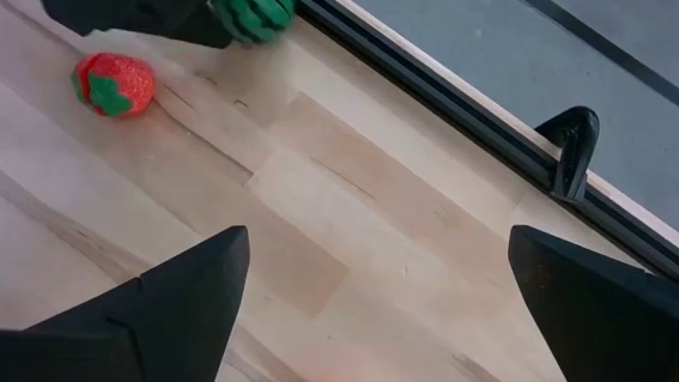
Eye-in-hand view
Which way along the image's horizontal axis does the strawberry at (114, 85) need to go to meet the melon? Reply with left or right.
right
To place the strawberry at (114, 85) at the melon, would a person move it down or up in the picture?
up
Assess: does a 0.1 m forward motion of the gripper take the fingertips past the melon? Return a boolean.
false
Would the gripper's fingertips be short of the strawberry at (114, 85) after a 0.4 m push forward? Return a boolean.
false
